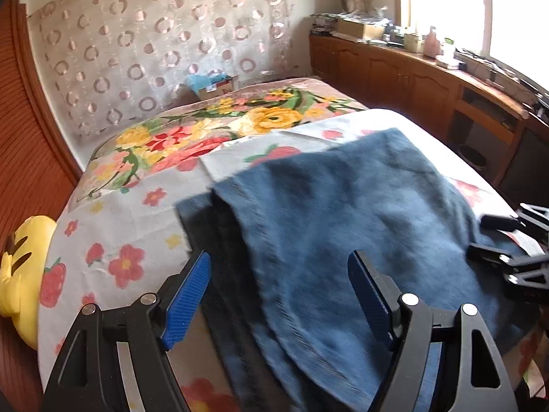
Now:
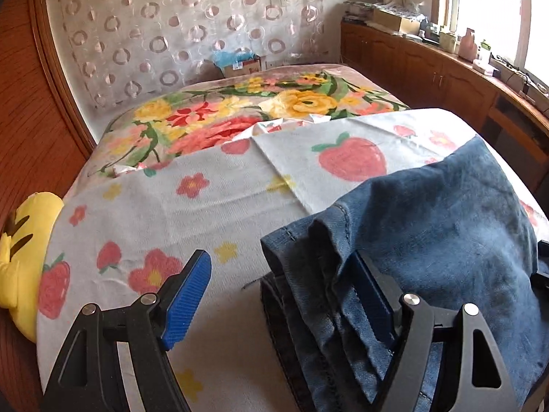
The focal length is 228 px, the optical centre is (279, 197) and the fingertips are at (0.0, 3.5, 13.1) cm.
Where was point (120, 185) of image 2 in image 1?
[102, 202]
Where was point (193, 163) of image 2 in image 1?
[156, 180]
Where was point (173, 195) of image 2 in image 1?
[140, 205]
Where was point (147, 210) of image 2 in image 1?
[122, 218]
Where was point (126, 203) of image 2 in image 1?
[107, 215]
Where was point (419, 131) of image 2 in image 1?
[347, 132]
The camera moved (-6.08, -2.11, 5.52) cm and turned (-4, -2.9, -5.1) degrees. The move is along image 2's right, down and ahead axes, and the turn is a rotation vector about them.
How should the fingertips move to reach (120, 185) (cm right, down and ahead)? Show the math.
Same point in image 1: (102, 202)
Lens distortion: too large to triangulate
Depth ≈ 22.7 cm
Right of the camera ≈ -19.3 cm
Down from the camera ≈ -1.4 cm
From the fingertips = (right, down, depth) - fingertips = (-19.3, -1.4, 22.7) - (0.0, 3.5, 13.1) = (-19.3, -4.9, 9.6) cm
Would the fingertips close on that exact spot? no
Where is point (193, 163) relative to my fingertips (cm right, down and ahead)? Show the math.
Same point in image 1: (156, 180)
Lens distortion: too large to triangulate
Depth ≈ 23.5 cm
Right of the camera ≈ -9.4 cm
Down from the camera ≈ -3.6 cm
From the fingertips = (right, down, depth) - fingertips = (-9.4, -3.6, 23.5) - (0.0, 3.5, 13.1) = (-9.4, -7.1, 10.4) cm
Would the fingertips close on that exact spot? no
